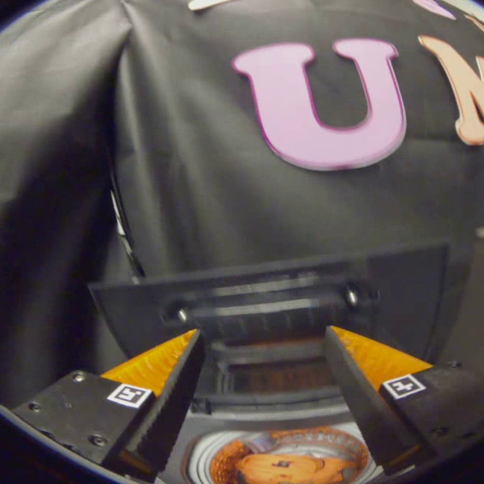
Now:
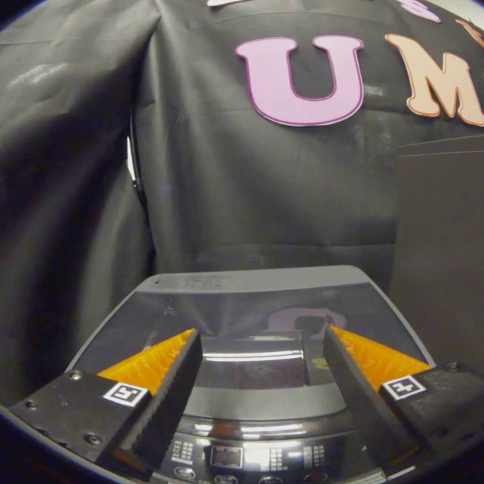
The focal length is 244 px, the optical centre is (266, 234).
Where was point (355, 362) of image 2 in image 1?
on the gripper
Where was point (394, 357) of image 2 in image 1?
on the gripper
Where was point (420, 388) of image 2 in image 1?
on the gripper
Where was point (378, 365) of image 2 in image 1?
on the gripper
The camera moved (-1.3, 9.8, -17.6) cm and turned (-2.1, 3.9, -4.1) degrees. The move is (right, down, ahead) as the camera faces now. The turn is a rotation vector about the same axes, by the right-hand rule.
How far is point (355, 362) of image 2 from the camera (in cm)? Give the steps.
Same point in image 1: it moves with the camera, so can't triangulate
Depth by eye: about 9.5 cm
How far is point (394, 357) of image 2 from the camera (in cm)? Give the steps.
Same point in image 1: it moves with the camera, so can't triangulate
Depth by eye: about 9.4 cm
